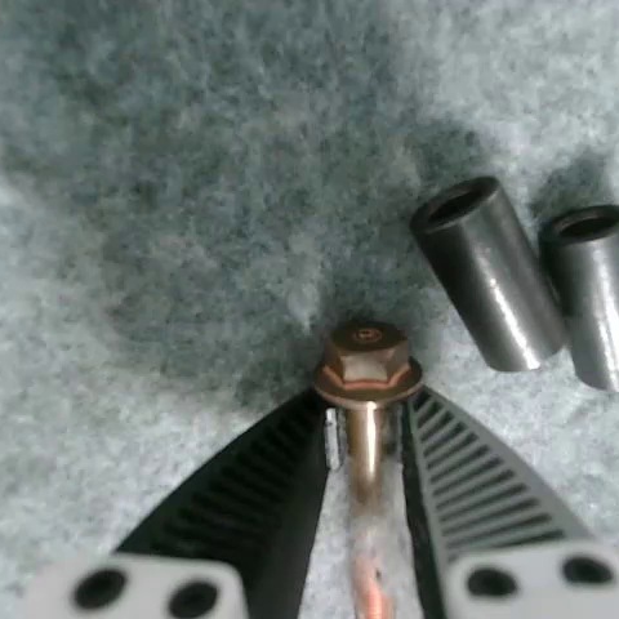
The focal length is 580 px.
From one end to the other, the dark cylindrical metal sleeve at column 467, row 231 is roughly four centimetres.
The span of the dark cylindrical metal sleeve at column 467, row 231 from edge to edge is two centimetres.
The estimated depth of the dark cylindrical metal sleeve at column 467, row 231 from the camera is ten centimetres.
